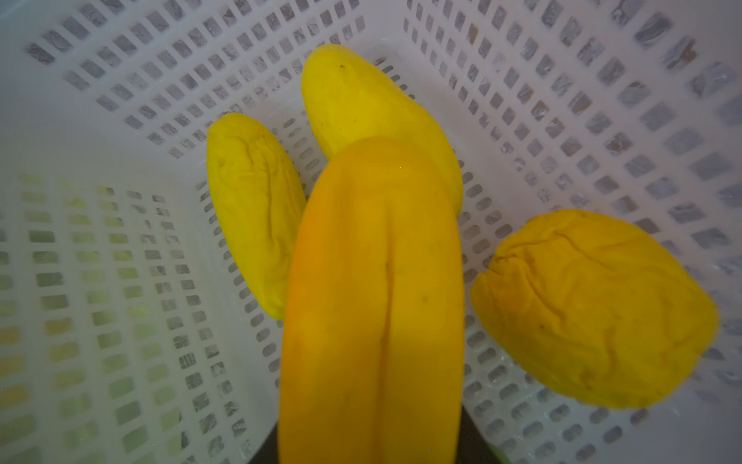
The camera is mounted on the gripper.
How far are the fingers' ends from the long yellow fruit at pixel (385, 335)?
~40 mm
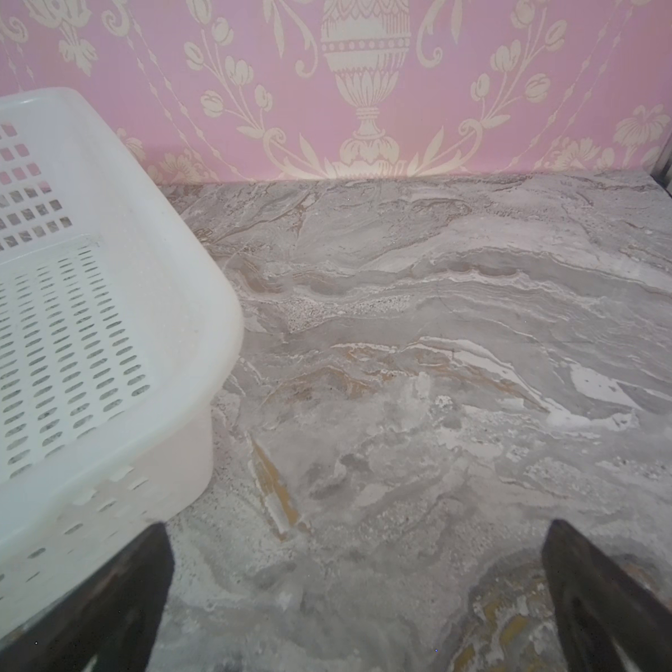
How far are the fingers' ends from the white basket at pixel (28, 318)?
~300 mm
